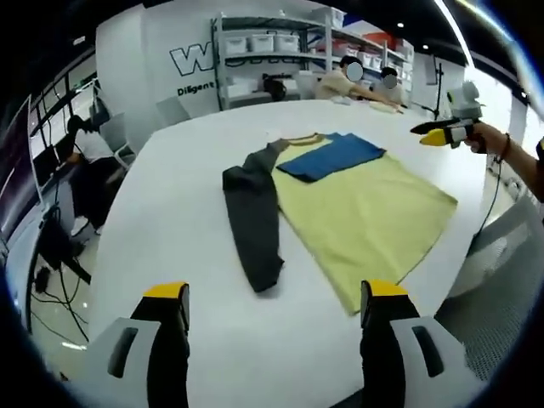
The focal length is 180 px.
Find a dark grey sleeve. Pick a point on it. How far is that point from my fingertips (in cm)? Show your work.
Where the fingertips would meet: pixel (272, 273), depth ≈ 12.4 cm
Dark grey sleeve: pixel (248, 184), depth ≈ 30.3 cm
Ahead = object depth - fingertip depth = 30.3 - 12.4 = 17.9 cm
Right of the fingertips ≈ -4.4 cm
Down from the fingertips ≈ -8.3 cm
Total distance = √(ahead² + right² + down²) = √(17.9² + (-4.4)² + (-8.3)²) = 20.2 cm
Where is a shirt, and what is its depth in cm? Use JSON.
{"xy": [335, 84], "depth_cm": 131.1}
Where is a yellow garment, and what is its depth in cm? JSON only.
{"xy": [371, 218], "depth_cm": 24.7}
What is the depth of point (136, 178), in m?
0.40
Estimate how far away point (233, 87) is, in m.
1.68
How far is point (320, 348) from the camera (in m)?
0.13
